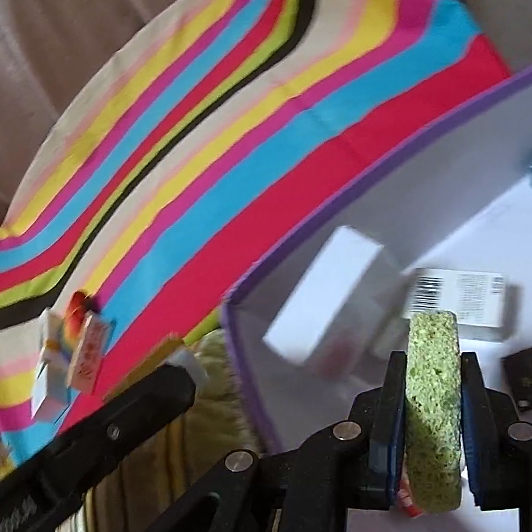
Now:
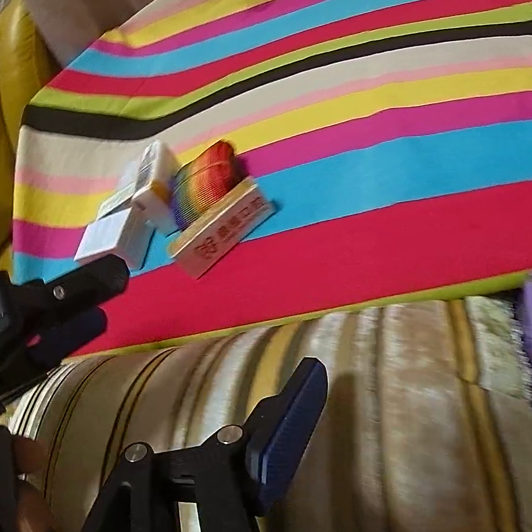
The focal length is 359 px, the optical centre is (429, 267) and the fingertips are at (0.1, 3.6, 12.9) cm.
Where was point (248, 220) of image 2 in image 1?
[99, 341]
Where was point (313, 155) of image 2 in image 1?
[124, 275]
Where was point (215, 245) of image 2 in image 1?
[89, 367]
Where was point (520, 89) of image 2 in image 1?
[243, 133]
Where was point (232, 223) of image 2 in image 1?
[90, 348]
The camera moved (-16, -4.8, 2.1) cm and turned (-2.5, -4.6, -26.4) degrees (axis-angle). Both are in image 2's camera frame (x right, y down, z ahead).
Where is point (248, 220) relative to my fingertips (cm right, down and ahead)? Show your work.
In image 1: (99, 341)
Lens distortion: too large to triangulate
Depth: about 22.4 cm
Right of the camera: about -12.5 cm
Down from the camera: about -3.3 cm
Offset = (right, down, depth) - fingertips = (-12.5, -3.3, 22.4) - (0.1, 3.6, 12.9) = (-12.6, -6.9, 9.5) cm
Between the fingers? no
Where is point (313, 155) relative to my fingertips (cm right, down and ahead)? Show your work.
In image 1: (124, 275)
Lens distortion: too large to triangulate
Depth: about 26.3 cm
Right of the camera: about -9.1 cm
Down from the camera: about -8.8 cm
Offset = (right, down, depth) - fingertips = (-9.1, -8.8, 26.3) - (0.1, 3.6, 12.9) = (-9.2, -12.4, 13.4) cm
Between the fingers? no
